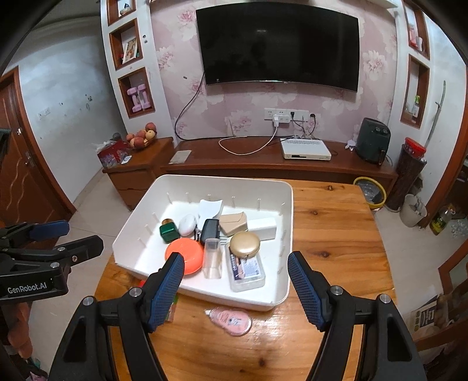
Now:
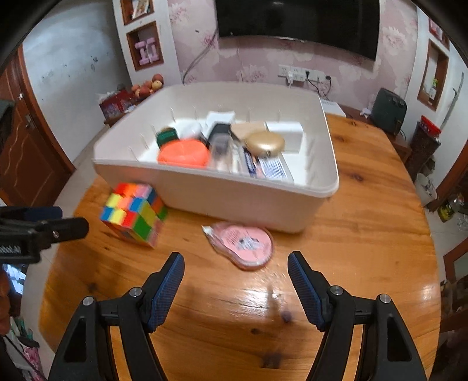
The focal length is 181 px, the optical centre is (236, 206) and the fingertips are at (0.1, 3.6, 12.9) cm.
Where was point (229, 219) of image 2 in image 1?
[221, 304]
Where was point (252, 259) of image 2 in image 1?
[237, 331]
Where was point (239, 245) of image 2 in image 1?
[229, 322]
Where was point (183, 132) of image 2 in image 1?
[180, 225]
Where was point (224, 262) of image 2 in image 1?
[219, 331]
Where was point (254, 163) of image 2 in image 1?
[237, 264]
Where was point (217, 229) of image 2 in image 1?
[214, 311]
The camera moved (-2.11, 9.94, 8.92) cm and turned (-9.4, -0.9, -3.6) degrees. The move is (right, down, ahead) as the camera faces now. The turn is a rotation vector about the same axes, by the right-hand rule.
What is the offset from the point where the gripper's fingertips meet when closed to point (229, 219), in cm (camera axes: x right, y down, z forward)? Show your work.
Same point in image 1: (221, 304)
Lens distortion: too large to triangulate
Estimated depth ≈ 20.3 cm
Right of the camera = (x - centre x) * depth / focal length = (229 - 236) * 20.3 / 181 = -0.8 cm
Down from the camera = (y - centre y) * depth / focal length = (219 - 206) * 20.3 / 181 = 1.5 cm
Offset = (right, down, depth) - fingertips = (-0.8, 1.5, 20.3) - (0.1, 3.6, 12.9) = (-0.9, -2.1, 7.4) cm
Is that point where the fingertips would close? no
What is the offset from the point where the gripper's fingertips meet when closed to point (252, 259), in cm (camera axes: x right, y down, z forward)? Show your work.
Same point in image 1: (237, 331)
Lens distortion: too large to triangulate
Estimated depth ≈ 17.0 cm
Right of the camera = (x - centre x) * depth / focal length = (252 - 236) * 17.0 / 181 = 1.5 cm
Down from the camera = (y - centre y) * depth / focal length = (259 - 206) * 17.0 / 181 = 5.0 cm
Offset = (right, down, depth) - fingertips = (1.5, 5.0, 17.0) - (0.1, 3.6, 12.9) = (1.4, 1.4, 4.1) cm
Is that point where the fingertips would close? no
